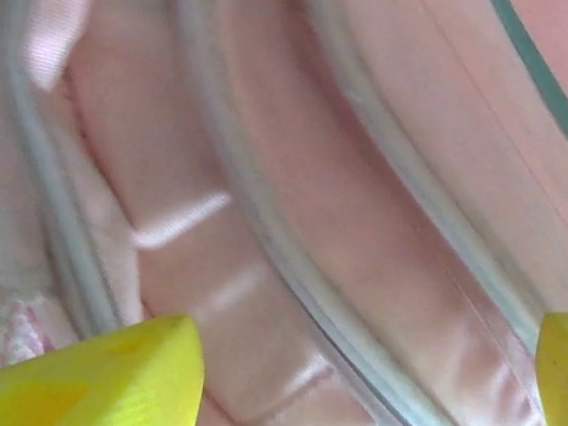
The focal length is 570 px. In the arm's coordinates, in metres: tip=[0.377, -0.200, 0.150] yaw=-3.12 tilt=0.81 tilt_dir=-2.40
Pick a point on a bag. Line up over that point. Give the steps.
Bag: at (367, 79)
Spot straight below the gripper: (226, 285)
Offset right in the image ≈ 0.019 m
Offset up in the image ≈ 0.049 m
Image right, in the arm's axes = (cos(yaw), sin(yaw)) = (cos(-3.12), sin(-3.12)) = (-1.000, -0.022)
Image up, in the arm's axes = (-sin(yaw), cos(yaw)) = (0.022, -1.000)
Move = offset right · image right + offset up · image up = 0.019 · (-1.000, -0.022) + 0.049 · (0.022, -1.000) = (-0.018, -0.049) m
Goal = tip + move = (0.377, -0.200) + (-0.018, -0.049) = (0.359, -0.249) m
Distance to move = √((-0.018)² + (-0.049)²) = 0.052 m
Already lined up (within 0.02 m)? 0.052 ≥ 0.02, so no
